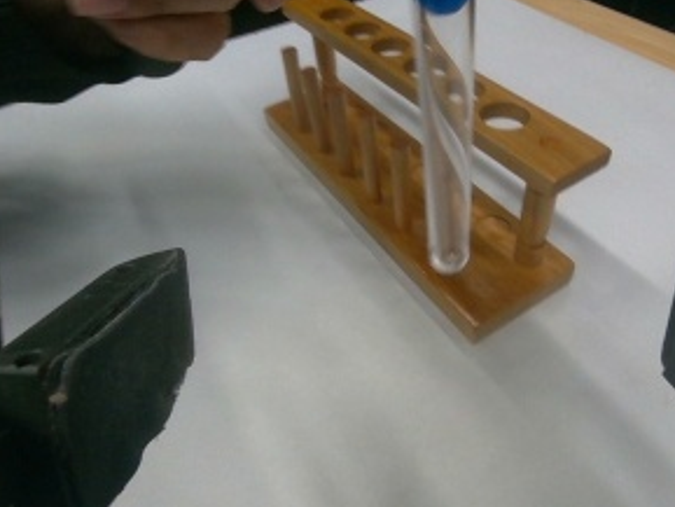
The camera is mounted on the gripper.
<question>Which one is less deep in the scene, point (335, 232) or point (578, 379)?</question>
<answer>point (578, 379)</answer>
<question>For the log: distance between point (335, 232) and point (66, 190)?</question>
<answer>~19.9 cm</answer>
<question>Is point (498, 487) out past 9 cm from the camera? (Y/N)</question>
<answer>Y</answer>
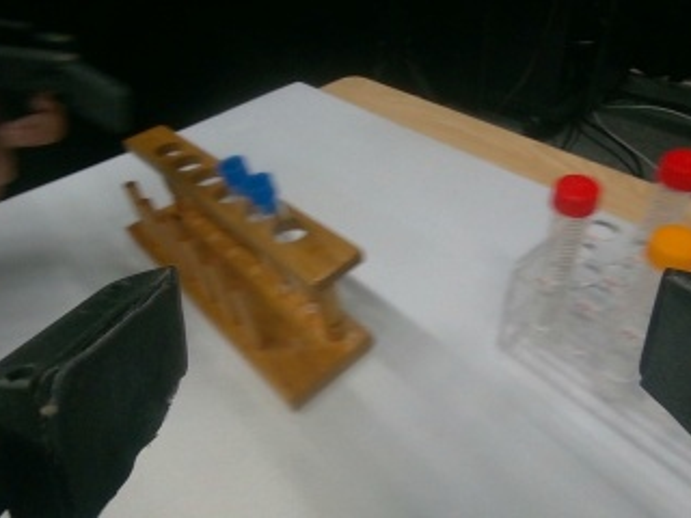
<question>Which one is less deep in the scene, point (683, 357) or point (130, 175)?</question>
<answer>point (683, 357)</answer>
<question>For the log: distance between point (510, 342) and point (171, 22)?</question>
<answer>~110.2 cm</answer>
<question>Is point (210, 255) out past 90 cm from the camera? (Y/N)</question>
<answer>N</answer>
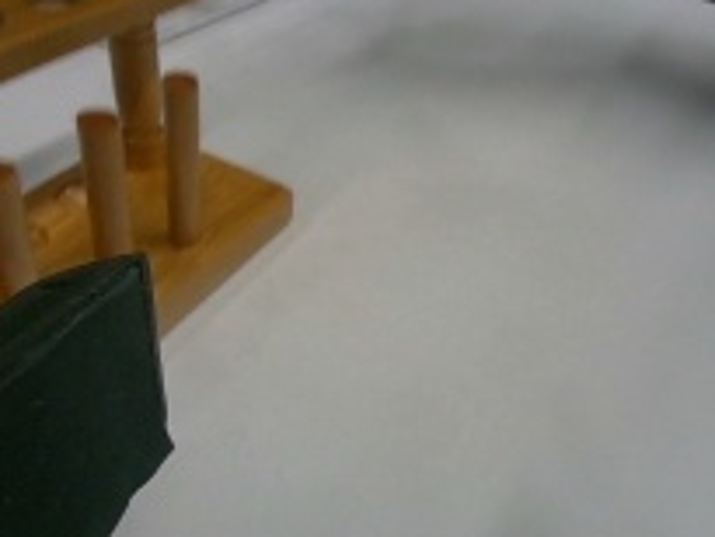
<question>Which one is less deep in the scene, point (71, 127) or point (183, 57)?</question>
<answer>point (71, 127)</answer>
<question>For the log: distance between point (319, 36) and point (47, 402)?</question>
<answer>~36.2 cm</answer>
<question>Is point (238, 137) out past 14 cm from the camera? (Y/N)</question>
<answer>Y</answer>
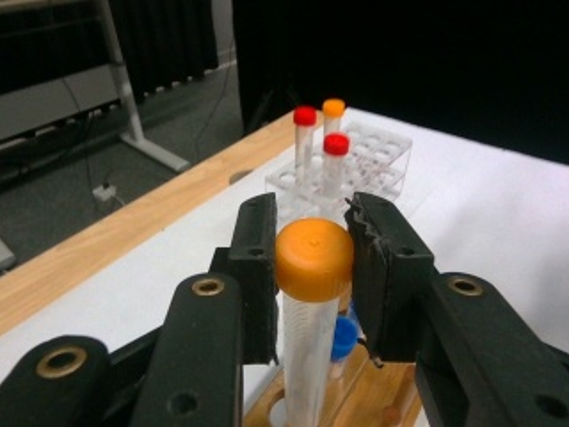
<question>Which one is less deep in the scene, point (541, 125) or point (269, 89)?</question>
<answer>point (541, 125)</answer>
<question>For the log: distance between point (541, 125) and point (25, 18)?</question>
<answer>~194.2 cm</answer>
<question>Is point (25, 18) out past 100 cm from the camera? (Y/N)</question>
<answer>Y</answer>
